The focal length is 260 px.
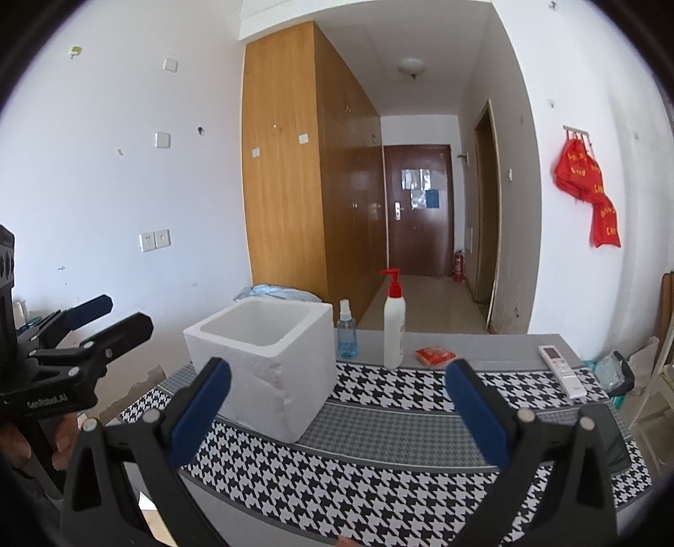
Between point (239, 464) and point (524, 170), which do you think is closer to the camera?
point (239, 464)

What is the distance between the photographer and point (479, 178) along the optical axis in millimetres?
2245

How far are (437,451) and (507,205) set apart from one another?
73.12 inches

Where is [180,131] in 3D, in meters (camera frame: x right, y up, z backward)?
(-0.855, 0.847, -1.025)

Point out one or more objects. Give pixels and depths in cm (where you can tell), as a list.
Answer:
- red packet (435, 354): 47.9 cm
- white pump bottle (394, 333): 46.6 cm
- dark phone (611, 438)
- box (269, 357): 27.1 cm
- white remote (563, 371)
- small blue spray bottle (348, 336): 53.4 cm

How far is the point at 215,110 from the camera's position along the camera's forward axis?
1216mm

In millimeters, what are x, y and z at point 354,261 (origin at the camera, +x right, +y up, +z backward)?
(147, 209, -2199)

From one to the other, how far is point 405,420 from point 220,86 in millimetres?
1957

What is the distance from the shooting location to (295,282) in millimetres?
1693

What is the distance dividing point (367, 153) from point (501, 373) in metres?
2.662

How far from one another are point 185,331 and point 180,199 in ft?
3.727

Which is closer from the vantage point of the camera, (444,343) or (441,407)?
(441,407)

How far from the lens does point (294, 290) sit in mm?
1649

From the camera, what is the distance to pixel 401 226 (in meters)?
3.737

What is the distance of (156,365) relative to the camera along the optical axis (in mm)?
1026

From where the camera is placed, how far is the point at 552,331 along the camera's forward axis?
1.111 m

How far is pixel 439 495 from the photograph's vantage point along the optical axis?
212 millimetres

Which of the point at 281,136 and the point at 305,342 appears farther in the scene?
the point at 281,136
